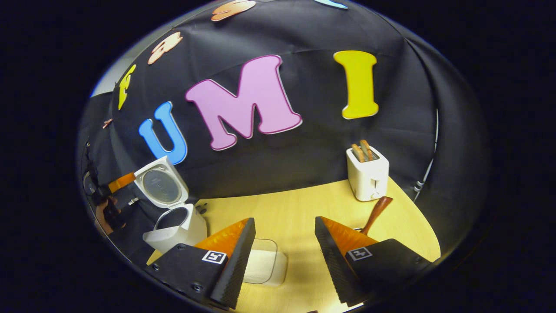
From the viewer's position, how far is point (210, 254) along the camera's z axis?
6.2 centimetres

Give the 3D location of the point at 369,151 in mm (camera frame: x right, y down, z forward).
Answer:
(339, -40, 443)

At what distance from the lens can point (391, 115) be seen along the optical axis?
0.40m

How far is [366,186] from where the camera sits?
1.319 ft

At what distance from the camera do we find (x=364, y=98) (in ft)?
1.27

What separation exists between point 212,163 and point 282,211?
387 mm

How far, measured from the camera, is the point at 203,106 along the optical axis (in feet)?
1.36

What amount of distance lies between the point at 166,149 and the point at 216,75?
45.0cm

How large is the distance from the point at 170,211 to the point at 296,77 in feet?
2.57

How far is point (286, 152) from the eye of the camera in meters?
0.54

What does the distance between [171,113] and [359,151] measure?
75.9 cm

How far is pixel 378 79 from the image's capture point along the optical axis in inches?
12.83

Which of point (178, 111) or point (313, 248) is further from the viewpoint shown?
point (178, 111)

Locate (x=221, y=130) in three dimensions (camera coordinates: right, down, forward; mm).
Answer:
(-210, -126, 471)

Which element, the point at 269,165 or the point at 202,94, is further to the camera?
the point at 269,165

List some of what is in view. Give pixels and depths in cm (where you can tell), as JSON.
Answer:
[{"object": "rice cooker", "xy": [176, 226]}, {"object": "white toaster", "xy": [367, 174], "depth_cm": 38.5}, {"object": "wooden spoon", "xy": [377, 213], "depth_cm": 21.5}, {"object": "yellow bench", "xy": [299, 208], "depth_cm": 53.3}]

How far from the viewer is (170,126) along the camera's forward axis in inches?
17.45

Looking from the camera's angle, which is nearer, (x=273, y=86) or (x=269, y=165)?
(x=273, y=86)
